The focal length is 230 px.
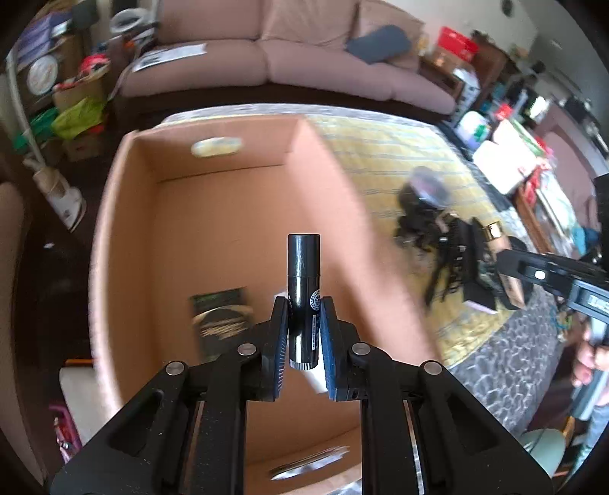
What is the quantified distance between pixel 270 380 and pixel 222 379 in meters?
0.015

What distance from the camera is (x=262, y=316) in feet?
0.729

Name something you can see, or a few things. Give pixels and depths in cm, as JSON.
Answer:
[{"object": "yellow striped cloth", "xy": [388, 160], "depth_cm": 42.0}, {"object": "white round label", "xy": [315, 299], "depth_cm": 11.2}, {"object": "open brown cardboard box", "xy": [228, 213], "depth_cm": 27.5}, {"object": "pink sofa", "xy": [289, 57], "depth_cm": 75.6}]

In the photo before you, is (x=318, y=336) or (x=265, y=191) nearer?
(x=318, y=336)

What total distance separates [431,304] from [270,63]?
3.212ft

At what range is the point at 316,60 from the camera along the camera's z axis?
31.04 inches

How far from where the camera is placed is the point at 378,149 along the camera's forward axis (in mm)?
431

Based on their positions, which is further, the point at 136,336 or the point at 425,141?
the point at 425,141

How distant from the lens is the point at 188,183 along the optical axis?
0.286m

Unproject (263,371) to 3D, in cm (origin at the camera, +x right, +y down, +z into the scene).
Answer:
(-1.3, 4.1, 6.9)

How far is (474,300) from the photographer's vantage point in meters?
0.280

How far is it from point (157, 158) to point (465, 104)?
241.9 cm

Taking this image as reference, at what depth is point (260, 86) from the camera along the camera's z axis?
0.783m

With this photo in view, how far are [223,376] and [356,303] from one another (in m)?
0.187

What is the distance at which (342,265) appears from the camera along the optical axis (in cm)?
24.4

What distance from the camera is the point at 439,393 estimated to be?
0.166 feet

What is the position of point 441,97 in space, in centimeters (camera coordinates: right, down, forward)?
(87.9, -93.6, 107.8)

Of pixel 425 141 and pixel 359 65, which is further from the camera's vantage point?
pixel 359 65
